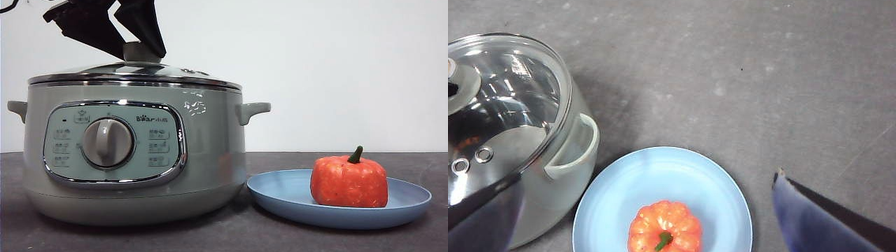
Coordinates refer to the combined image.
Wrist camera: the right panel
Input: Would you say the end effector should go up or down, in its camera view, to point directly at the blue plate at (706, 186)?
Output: down
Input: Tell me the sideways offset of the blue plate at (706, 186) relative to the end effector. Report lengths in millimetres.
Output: right 71
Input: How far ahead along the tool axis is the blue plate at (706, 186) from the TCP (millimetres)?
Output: 259
